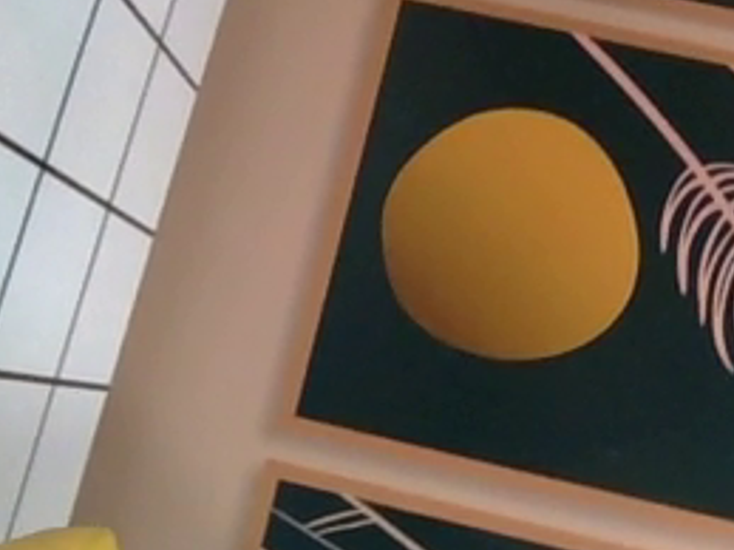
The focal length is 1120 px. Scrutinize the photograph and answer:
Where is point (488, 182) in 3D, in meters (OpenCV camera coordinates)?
(0.086, -0.065, 0.783)

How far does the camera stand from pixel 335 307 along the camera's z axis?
2.557ft

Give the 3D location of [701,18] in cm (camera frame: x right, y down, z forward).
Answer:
(24.1, -18.5, 78.3)

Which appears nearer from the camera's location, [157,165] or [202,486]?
[157,165]

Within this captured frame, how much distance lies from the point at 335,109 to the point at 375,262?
0.11 meters

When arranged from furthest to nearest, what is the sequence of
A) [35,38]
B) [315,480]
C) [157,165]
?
1. [315,480]
2. [157,165]
3. [35,38]

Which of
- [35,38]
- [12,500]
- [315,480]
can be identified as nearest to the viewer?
[35,38]

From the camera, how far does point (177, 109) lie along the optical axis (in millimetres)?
717

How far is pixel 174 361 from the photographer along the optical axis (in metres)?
0.78

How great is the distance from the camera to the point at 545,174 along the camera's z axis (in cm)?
78.0

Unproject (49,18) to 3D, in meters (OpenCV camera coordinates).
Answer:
(-0.144, -0.117, 0.509)

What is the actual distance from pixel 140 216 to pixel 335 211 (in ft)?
0.49

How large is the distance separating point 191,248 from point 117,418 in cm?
12.2

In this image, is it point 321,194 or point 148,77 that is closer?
point 148,77

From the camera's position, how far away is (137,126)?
655mm

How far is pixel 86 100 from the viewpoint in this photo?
1.879 ft

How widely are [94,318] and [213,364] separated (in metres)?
0.13

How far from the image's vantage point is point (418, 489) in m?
0.76

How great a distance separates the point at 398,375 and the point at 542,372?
98 millimetres

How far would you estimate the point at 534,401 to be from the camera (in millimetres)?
759

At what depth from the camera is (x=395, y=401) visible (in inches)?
30.21

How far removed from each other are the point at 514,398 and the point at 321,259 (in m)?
0.16

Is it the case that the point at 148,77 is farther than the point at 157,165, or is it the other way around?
the point at 157,165
